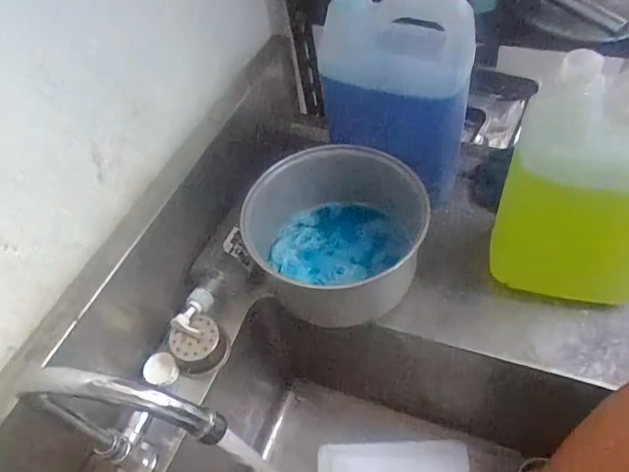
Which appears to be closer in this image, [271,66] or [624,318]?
[624,318]

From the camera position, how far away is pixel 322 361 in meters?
0.901

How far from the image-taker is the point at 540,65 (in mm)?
1095

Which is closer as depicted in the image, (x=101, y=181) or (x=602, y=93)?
(x=602, y=93)

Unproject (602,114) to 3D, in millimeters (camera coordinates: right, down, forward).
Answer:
(270, -114, 449)

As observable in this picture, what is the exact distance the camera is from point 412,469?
806 millimetres

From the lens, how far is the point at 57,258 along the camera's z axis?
54.3 cm

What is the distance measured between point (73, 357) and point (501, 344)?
498 mm

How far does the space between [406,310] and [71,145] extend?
433mm

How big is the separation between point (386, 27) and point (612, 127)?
0.294m

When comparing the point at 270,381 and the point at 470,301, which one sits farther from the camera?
the point at 270,381

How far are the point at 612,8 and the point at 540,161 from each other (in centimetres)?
28.9

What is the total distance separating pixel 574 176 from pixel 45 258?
0.549 metres

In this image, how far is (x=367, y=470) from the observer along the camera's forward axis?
0.810 metres

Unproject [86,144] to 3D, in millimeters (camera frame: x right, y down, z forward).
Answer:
(-242, -98, 538)

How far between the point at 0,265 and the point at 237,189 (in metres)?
0.461

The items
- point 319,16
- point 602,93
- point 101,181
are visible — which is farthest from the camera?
point 319,16

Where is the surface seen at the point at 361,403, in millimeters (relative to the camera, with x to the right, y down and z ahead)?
(88, 308, 913)

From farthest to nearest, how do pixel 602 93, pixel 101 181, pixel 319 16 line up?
pixel 319 16
pixel 101 181
pixel 602 93

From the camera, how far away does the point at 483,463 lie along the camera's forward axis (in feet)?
2.602

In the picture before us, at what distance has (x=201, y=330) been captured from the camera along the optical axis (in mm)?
637

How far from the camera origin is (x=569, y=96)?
44.9 cm

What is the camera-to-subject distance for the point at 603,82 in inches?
17.27
